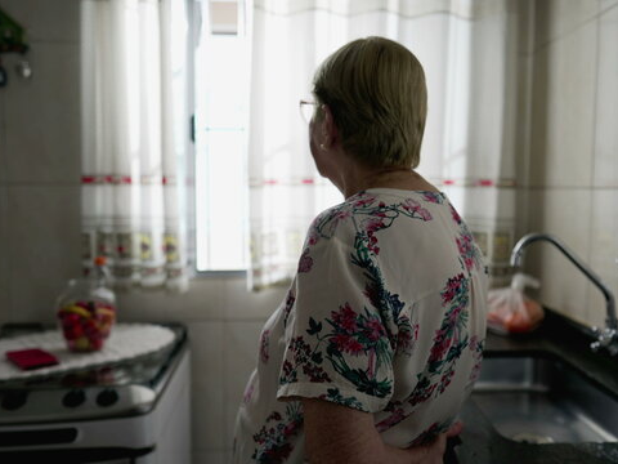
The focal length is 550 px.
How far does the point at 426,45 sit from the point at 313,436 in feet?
4.61

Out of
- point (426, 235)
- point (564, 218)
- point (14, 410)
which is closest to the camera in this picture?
point (426, 235)

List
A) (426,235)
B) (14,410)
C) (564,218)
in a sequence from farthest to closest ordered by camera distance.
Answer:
(564,218) → (14,410) → (426,235)

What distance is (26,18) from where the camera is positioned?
1771 mm

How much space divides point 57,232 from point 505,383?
1465 millimetres

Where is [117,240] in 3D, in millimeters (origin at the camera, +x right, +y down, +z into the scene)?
(-600, 26, 1766)

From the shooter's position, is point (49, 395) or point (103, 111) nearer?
point (49, 395)

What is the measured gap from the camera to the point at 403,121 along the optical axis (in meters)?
0.75

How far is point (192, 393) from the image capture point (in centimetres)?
190

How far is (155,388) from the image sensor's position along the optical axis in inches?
52.7

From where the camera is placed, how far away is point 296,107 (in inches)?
68.4

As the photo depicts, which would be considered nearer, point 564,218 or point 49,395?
point 49,395

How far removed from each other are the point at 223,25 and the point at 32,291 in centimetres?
107

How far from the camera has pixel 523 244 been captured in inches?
49.3

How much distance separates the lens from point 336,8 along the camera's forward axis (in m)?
1.74

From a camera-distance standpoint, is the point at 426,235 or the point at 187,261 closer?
the point at 426,235

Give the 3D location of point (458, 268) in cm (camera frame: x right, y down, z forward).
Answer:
(20, 5, 73)

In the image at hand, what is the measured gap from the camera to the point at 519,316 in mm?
1557

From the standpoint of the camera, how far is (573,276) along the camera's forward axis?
5.17 ft

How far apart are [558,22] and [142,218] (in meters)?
1.44

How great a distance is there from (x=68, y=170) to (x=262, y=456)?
1.32 meters

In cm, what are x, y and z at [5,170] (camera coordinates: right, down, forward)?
(-96, -20, 181)

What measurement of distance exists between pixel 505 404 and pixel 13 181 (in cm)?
163
